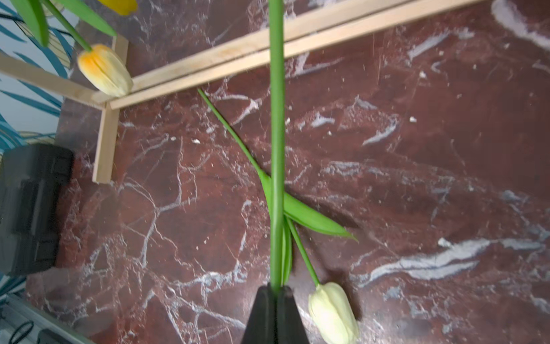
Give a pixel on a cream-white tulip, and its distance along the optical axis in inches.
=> (333,315), 7.3 in
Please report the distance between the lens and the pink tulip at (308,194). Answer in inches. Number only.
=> no pink tulip in view
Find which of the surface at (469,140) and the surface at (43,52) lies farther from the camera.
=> surface at (43,52)
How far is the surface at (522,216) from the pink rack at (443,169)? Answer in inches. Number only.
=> not in view
